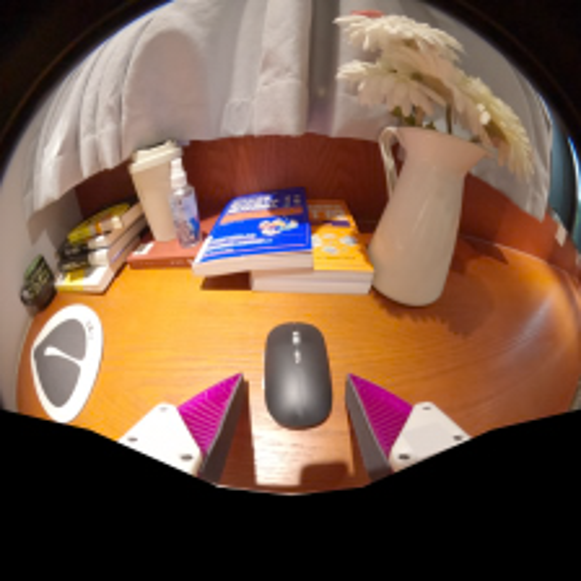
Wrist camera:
### Camera directions only: what left/right, up/down and forward/back move takes the small bottle at column 182, row 201 to the pale vase at column 413, row 245? Round it.
right: 29 centimetres; down: 7 centimetres; back: 4 centimetres

### I'm curious, is the mouse narrower than 2.8 centimetres? Return a boolean.
false

### Is the pale vase located up or down from the mouse, as seen in the picture?
up

### Versus the small bottle, is the mouse closer or farther in camera depth?
closer

### Toward which side of the frame must the small bottle be moved to get to the mouse? Say left or right.
right

